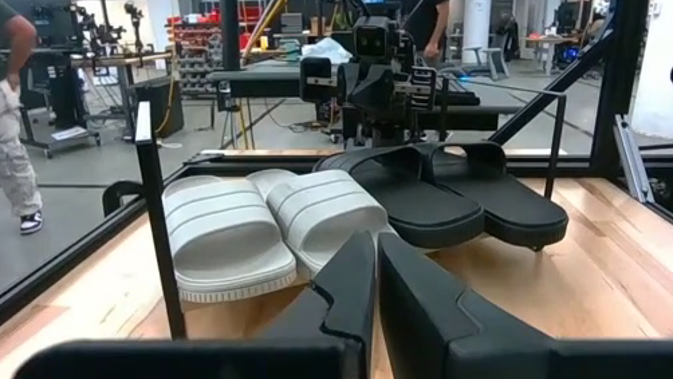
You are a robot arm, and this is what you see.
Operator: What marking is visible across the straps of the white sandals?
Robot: Thin dark parallel lines
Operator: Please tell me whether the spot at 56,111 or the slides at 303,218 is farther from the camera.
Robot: The spot at 56,111.
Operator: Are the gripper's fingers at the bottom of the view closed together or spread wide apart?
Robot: The gripper's fingers are nearly closed together.
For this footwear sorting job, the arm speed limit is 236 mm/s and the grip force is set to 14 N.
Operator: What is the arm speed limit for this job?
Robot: The arm speed limit is 236 mm/s.
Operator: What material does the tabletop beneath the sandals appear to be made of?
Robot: Light-coloured wood
